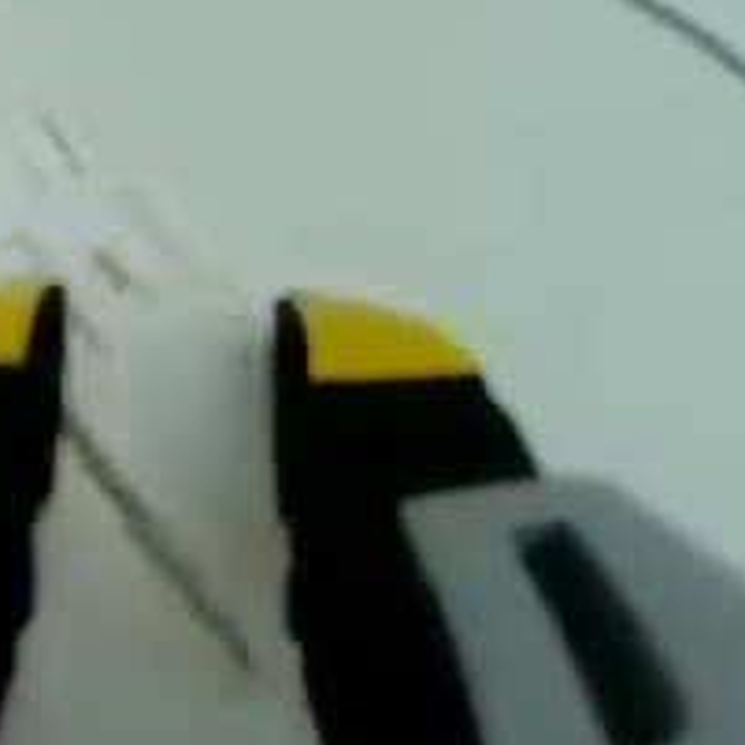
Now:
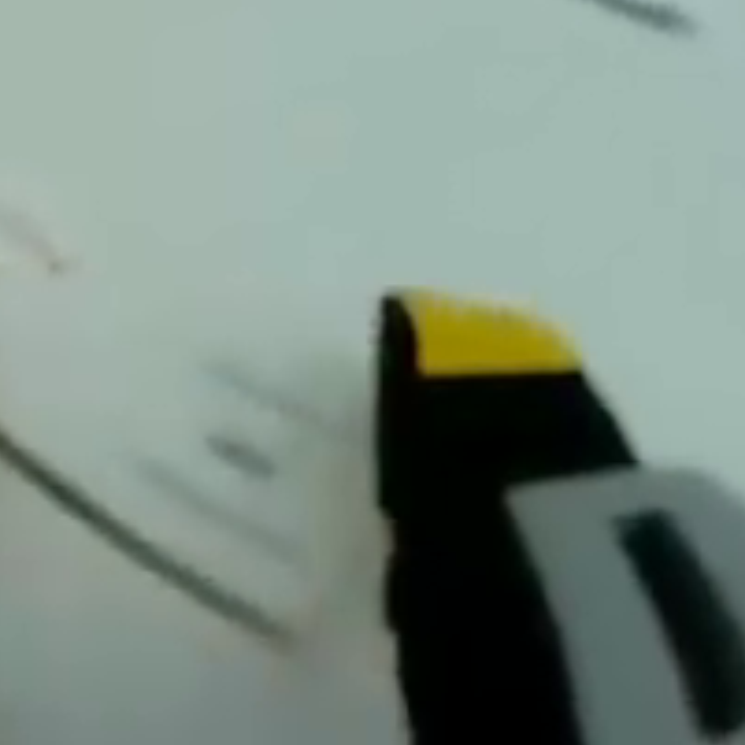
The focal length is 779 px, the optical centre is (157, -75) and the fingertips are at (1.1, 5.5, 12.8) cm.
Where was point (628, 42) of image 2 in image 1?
out of view
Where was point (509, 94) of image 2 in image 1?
[688, 193]
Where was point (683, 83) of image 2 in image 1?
out of view
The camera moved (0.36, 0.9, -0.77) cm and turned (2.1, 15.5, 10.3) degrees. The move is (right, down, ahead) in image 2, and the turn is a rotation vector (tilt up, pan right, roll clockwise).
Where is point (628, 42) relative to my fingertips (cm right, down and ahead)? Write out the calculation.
Match in image 1: out of view, so can't triangulate
Estimated depth ~ 21.2 cm
Right of the camera ~ 14.9 cm
Down from the camera ~ 3.7 cm
Offset = (right, down, depth) - fingertips = (14.9, 3.7, 21.2) - (1.1, 5.5, 12.8) = (13.8, -1.8, 8.4) cm
Between the fingers? no
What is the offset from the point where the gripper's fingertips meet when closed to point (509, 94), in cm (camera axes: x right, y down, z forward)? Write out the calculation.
Match in image 1: (688, 193)
Lens distortion: too large to triangulate
Estimated depth ~ 19.0 cm
Right of the camera ~ 9.4 cm
Down from the camera ~ 4.5 cm
Offset = (right, down, depth) - fingertips = (9.4, 4.5, 19.0) - (1.1, 5.5, 12.8) = (8.3, -1.0, 6.2) cm
Between the fingers? no
